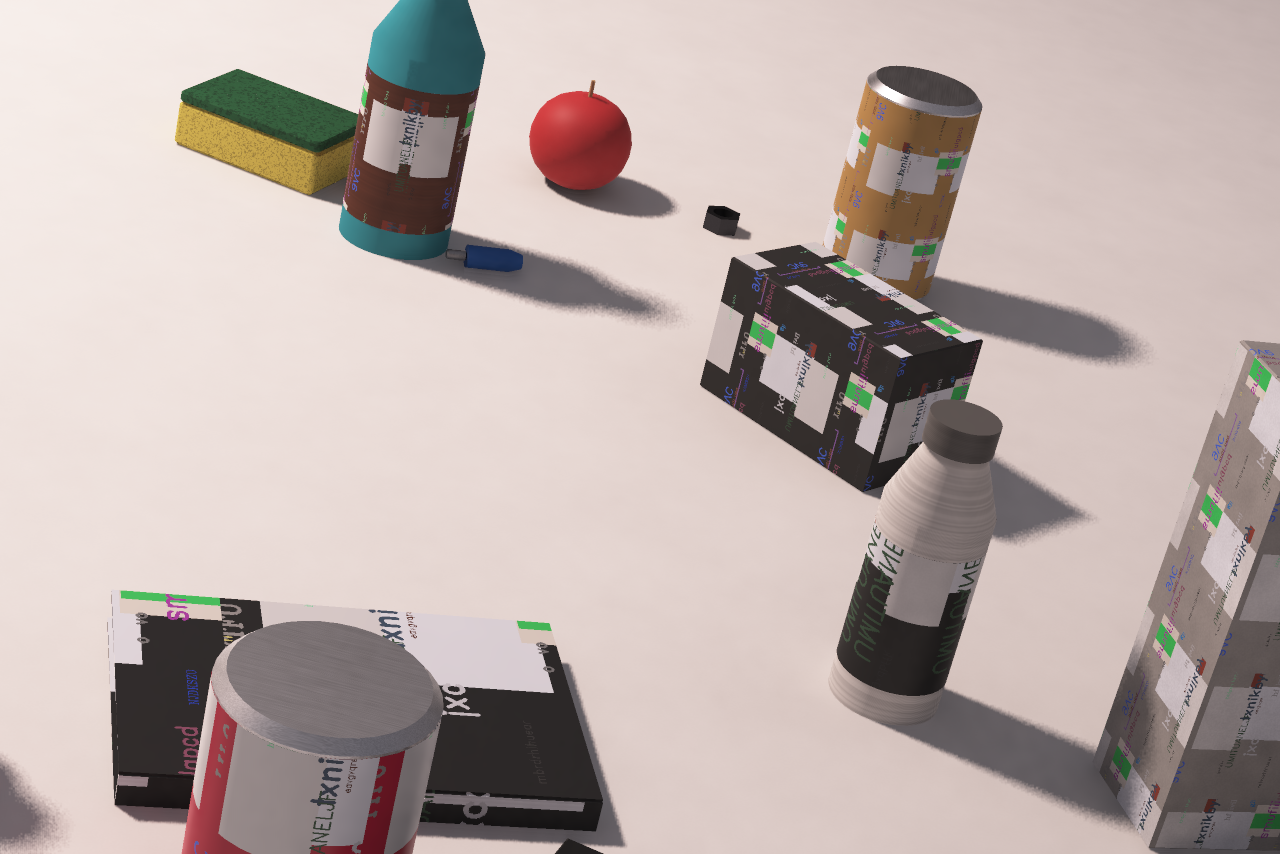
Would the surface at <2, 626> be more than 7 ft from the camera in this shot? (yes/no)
no

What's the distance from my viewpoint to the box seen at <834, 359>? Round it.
4 ft

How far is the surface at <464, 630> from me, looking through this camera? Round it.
3 ft

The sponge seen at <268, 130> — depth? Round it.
5 ft

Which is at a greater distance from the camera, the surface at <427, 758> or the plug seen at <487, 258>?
the plug seen at <487, 258>

